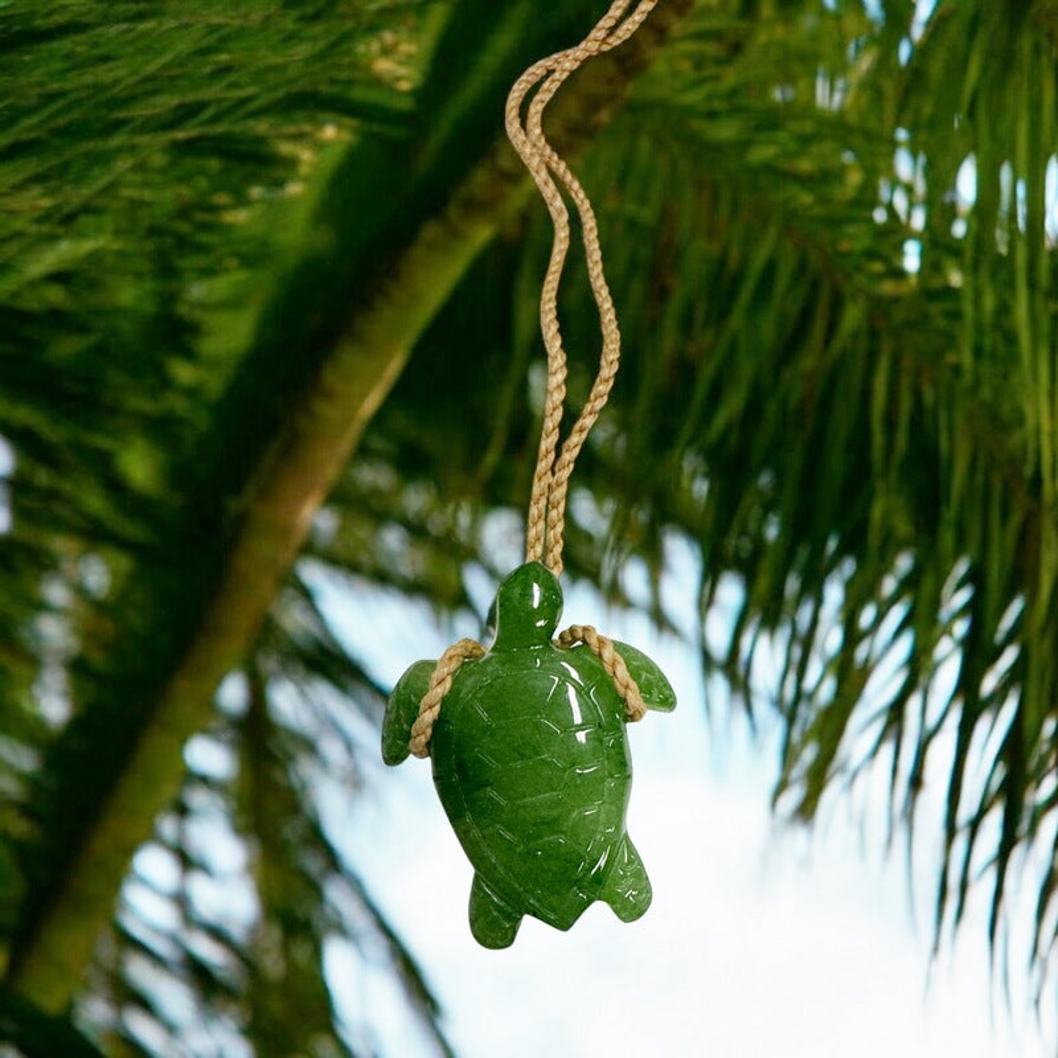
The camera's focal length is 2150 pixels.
Operator: I'm curious how wide the jade sea turtle pendant is. [centimeters] Return JSON.
Robot: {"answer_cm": 3.4}
